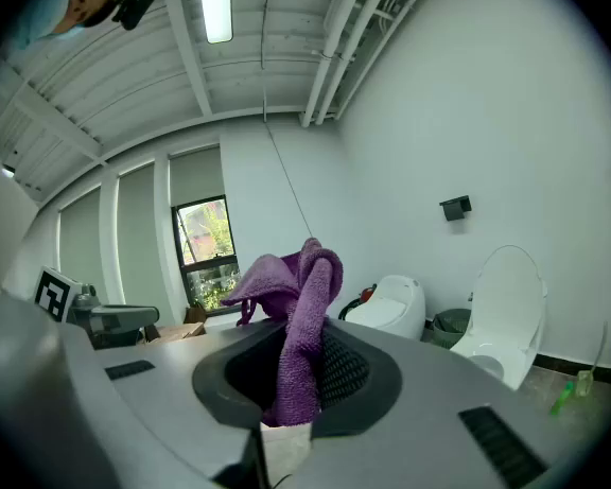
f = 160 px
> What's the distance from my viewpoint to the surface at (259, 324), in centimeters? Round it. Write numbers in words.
Ten centimetres.
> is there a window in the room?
yes, there's a dark-framed window in the back wall.
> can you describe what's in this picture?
a wide-angle view from a gripper with a purple towel in its jaws, in a white-walled room with toilets on the right, a dark bin between them, tall blinds and a window on the left, and exposed beams overhead.
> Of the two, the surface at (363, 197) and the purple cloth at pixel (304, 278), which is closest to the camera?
The purple cloth at pixel (304, 278).
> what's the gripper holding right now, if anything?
it looks like it's holding a purple cloth.
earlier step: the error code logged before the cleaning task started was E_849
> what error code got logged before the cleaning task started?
it was E_849
